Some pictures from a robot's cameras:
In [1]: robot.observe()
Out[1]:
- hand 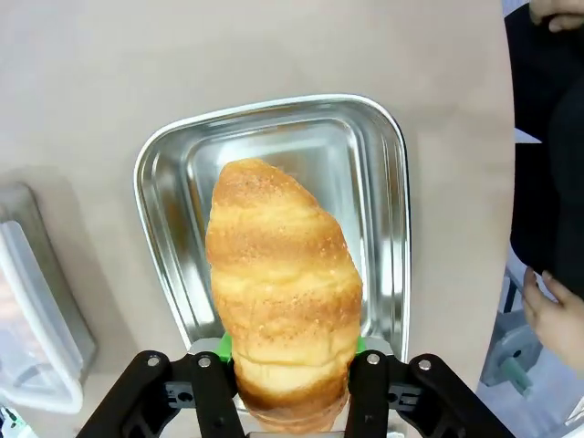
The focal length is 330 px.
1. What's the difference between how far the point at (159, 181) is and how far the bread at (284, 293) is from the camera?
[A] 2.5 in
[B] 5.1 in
[A] 2.5 in
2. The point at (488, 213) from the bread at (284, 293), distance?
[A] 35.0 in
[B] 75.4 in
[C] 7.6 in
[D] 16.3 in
[C] 7.6 in
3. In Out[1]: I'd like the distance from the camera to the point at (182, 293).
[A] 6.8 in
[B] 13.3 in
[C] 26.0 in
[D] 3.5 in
[A] 6.8 in
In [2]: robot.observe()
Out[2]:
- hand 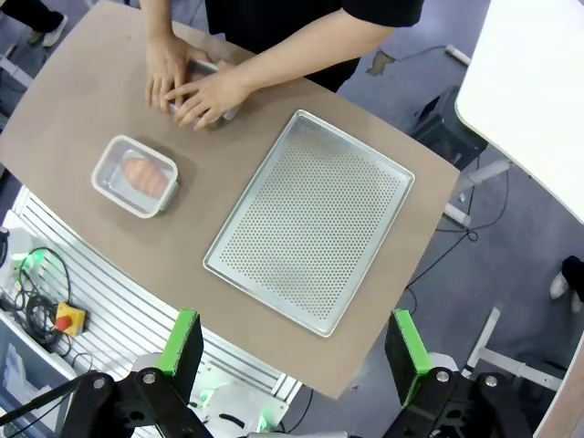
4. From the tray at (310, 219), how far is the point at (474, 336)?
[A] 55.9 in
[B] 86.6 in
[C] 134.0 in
[A] 55.9 in
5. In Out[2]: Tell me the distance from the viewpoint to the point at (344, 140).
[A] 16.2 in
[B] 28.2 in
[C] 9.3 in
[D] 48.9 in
[B] 28.2 in
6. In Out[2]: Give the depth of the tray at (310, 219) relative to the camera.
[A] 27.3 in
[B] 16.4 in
[A] 27.3 in
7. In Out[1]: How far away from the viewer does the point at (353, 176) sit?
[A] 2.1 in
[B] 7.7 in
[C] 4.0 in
[B] 7.7 in
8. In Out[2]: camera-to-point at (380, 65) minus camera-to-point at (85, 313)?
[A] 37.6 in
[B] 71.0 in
[A] 37.6 in
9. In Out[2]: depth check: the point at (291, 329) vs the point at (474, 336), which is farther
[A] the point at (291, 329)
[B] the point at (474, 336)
[B] the point at (474, 336)
